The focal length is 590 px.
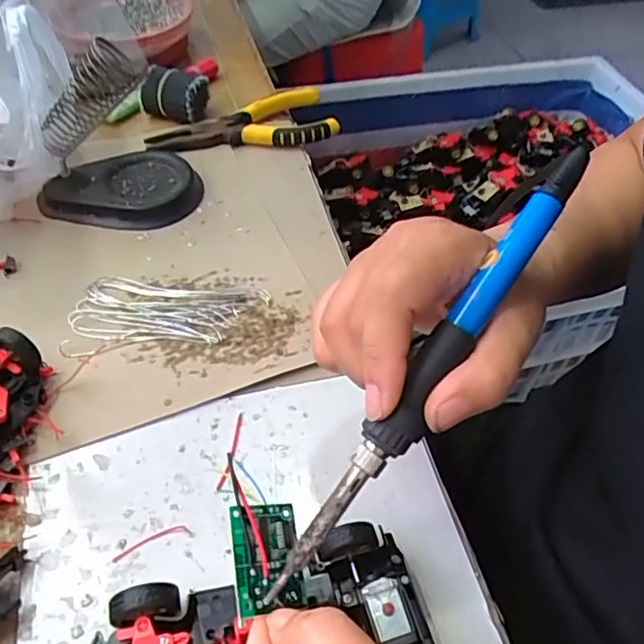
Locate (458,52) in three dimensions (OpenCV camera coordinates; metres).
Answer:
(0.470, -0.926, 2.043)

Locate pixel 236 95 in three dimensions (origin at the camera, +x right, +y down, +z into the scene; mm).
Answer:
(-82, -219, 574)

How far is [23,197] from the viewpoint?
1.458 feet

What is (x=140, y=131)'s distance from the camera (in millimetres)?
507

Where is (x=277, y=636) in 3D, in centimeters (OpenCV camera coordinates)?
(-1.6, 10.9, 20.7)

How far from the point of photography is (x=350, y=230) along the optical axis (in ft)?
3.496

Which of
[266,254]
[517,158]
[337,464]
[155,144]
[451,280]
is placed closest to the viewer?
[451,280]

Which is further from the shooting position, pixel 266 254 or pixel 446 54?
pixel 446 54

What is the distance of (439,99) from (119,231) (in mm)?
957

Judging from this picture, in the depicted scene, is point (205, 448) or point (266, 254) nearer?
point (205, 448)

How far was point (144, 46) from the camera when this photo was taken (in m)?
0.545

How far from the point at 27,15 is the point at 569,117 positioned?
1.207 m

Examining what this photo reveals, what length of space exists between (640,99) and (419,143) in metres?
0.438

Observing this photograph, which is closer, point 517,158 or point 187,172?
point 187,172

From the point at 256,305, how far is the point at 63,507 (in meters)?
0.163

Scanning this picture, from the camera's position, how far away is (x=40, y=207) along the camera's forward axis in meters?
0.447

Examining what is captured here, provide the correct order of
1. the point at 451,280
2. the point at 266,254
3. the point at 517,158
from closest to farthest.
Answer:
the point at 451,280
the point at 266,254
the point at 517,158

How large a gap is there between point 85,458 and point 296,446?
11.3 centimetres

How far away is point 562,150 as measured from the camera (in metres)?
1.221

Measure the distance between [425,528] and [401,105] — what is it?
1.055 metres

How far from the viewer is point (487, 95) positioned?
1.247 m

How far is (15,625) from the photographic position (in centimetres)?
26.7

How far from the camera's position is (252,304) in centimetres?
38.9
